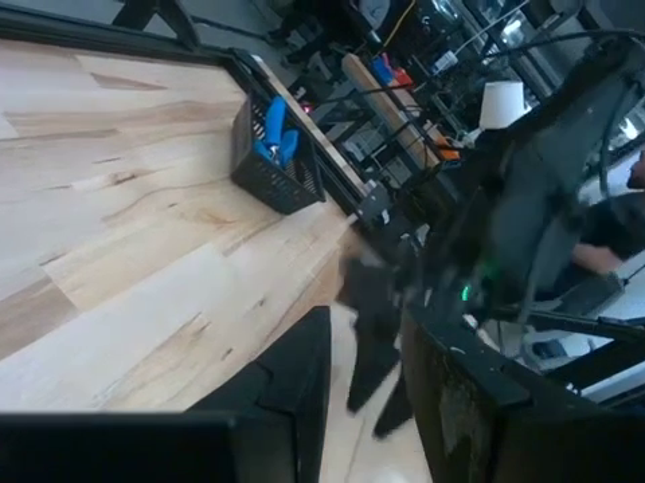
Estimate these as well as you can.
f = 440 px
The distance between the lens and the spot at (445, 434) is 3.0 in.
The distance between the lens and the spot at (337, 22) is 145.1 in.
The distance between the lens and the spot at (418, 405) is 3.6 in.
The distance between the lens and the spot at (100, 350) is 10.2 in.
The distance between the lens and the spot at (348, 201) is 27.4 in.
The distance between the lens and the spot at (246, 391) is 2.5 in.
